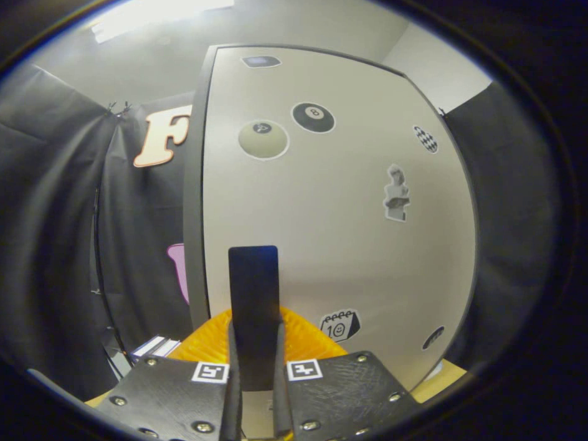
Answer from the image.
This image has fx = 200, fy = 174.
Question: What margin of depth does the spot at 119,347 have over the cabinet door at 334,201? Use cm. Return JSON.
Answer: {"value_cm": 30}

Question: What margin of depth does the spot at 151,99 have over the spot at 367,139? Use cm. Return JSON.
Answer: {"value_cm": 45}

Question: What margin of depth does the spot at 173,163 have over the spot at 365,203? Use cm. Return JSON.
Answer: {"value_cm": 45}

